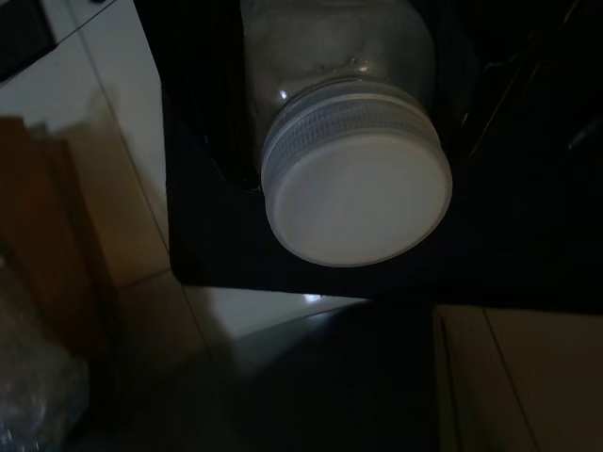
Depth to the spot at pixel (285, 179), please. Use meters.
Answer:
0.064 m
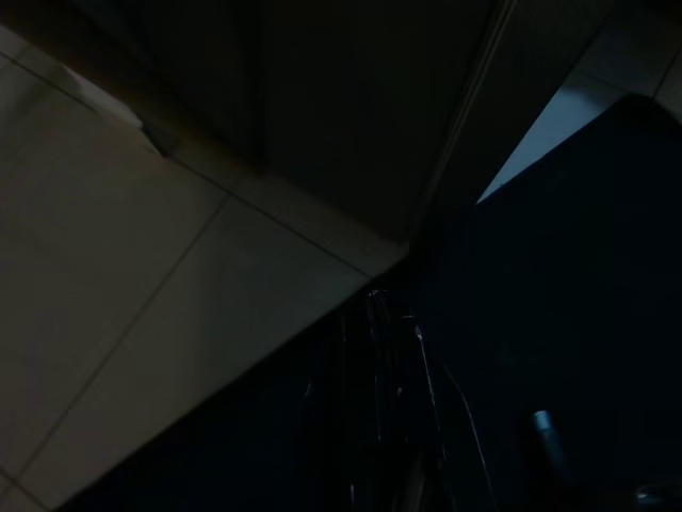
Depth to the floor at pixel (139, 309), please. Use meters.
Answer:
0.778 m
